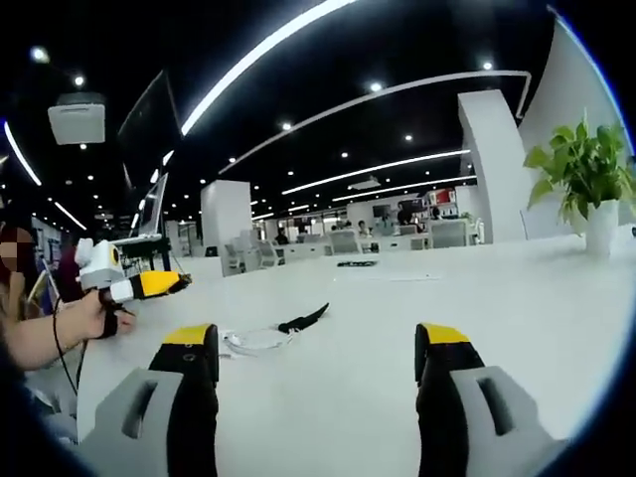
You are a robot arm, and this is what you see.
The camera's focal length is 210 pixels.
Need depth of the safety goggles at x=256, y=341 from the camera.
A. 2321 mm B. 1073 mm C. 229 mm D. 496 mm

C

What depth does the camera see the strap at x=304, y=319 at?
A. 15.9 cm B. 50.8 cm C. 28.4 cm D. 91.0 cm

C

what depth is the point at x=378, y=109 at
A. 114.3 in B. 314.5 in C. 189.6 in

A

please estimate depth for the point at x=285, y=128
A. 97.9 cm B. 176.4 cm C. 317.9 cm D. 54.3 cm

C

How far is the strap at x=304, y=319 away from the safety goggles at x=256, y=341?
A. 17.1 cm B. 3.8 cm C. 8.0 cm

C

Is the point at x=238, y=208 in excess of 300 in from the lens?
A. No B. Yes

A

